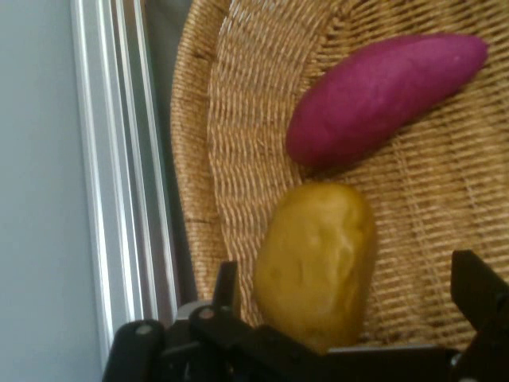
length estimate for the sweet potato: 105 millimetres
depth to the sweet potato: 241 millimetres
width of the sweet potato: 46 millimetres
